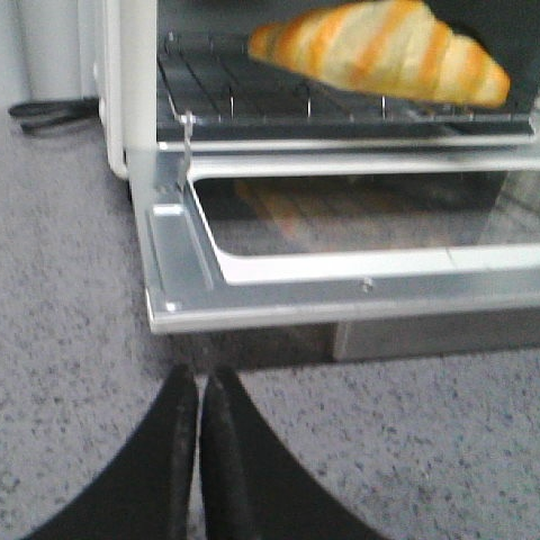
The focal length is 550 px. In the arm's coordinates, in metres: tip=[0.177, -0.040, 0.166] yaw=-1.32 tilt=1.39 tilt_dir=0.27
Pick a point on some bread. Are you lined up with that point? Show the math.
Bread: pixel (388, 47)
Going straight down, the gripper lands: below the picture
Offset right in the picture ≈ 0.099 m
Offset up in the picture ≈ 0.218 m
Picture right, in the arm's axes = (cos(yaw), sin(yaw)) = (cos(-1.32), sin(-1.32)) = (0.248, -0.969)
Picture up, in the arm's axes = (-sin(yaw), cos(yaw)) = (0.969, 0.248)
Move = offset right × picture right + offset up × picture up = 0.099 × (0.248, -0.969) + 0.218 × (0.969, 0.248) = (0.236, -0.042) m
Goal = tip + move = (0.177, -0.040) + (0.236, -0.042) = (0.413, -0.082) m
Length of the move = √(0.236² + (-0.042)²) = 0.240 m
Lined up (within 0.02 m)? 0.240 ≥ 0.02, so no
